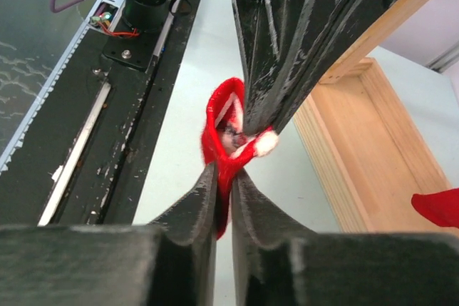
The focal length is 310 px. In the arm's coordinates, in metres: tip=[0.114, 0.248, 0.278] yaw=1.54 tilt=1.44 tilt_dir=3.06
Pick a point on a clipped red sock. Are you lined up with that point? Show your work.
Clipped red sock: at (228, 152)
Where the gripper would land if lowered vertically: (145, 256)
Error right in the picture: about -0.003 m
Error up in the picture: about 0.003 m
Picture right, in the arm's axes = (cos(yaw), sin(yaw)) = (cos(1.54), sin(1.54)) = (0.031, 1.000)
Picture up, in the arm's axes = (-sin(yaw), cos(yaw)) = (-1.000, 0.031)
Move = error right * picture right + error up * picture up = -0.003 * (0.031, 1.000) + 0.003 * (-1.000, 0.031) = (-0.003, -0.003) m
Goal = tip + move = (0.114, 0.248) + (-0.003, -0.003) = (0.111, 0.245) m
Distance to move = sqrt((-0.003)^2 + (-0.003)^2) = 0.004 m
Lined up (within 0.02 m)? 0.004 < 0.02, so yes
